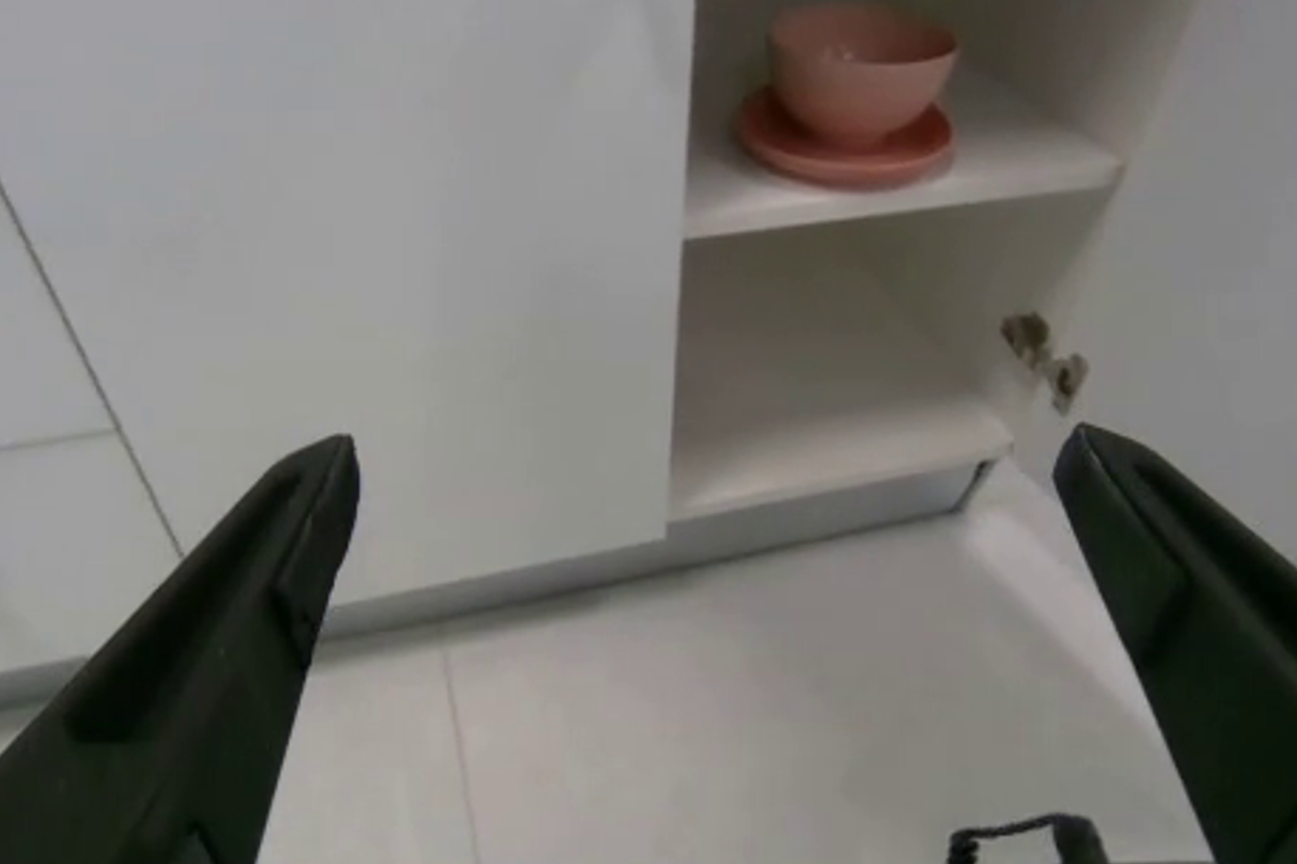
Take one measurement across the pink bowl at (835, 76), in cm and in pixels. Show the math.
Physical size ≈ 12.6 cm
Edge pixels: (774, 76), (947, 76)
Size in pixels = 947 - 774 = 173 px
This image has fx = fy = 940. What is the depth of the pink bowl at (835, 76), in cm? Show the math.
Depth = focal length * physical size / size in pixels = 940 * 12.6 / 173 = 68.5 cm
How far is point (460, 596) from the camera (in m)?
0.877
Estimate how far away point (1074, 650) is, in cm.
89.9
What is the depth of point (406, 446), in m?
0.684
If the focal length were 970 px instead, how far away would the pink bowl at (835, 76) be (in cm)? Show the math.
Depth = focal length * physical size / size in pixels = 970 * 12.6 / 173 = 70.6 cm
